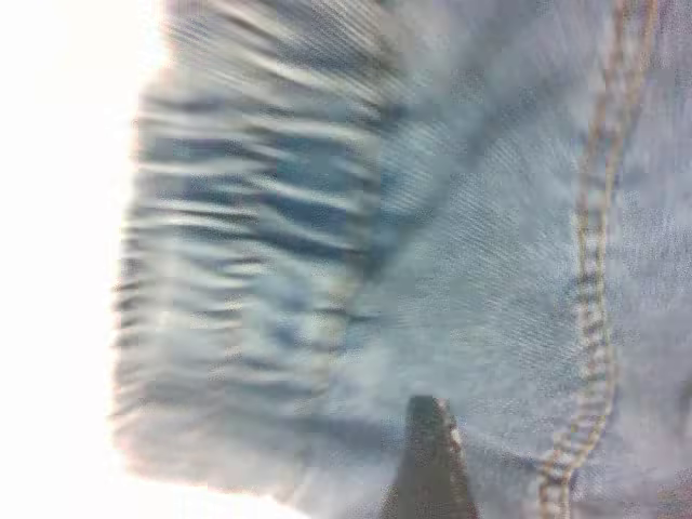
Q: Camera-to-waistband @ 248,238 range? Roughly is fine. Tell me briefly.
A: Maybe 206 mm.
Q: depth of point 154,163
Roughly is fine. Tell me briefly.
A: About 199 mm from the camera.
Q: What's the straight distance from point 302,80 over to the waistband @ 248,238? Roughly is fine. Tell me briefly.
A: They're about 51 mm apart.
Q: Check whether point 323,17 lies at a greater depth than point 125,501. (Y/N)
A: N
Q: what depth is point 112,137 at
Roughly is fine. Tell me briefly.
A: 198 mm or so.
